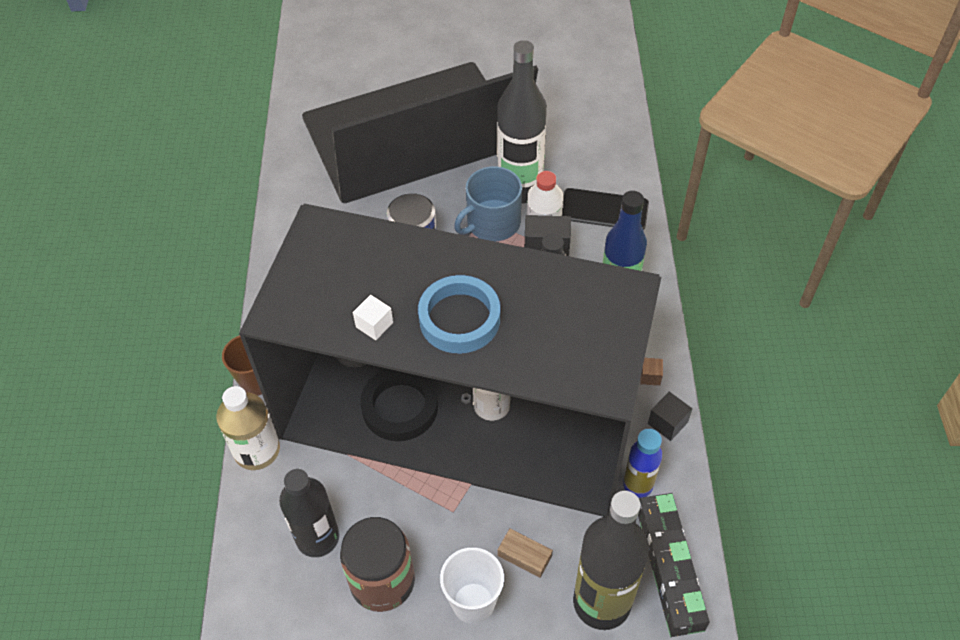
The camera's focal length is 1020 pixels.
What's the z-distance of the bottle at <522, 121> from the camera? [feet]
5 feet
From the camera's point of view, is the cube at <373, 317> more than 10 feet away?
Nope
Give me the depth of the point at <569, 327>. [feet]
4 feet
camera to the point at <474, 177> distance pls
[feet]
5 feet
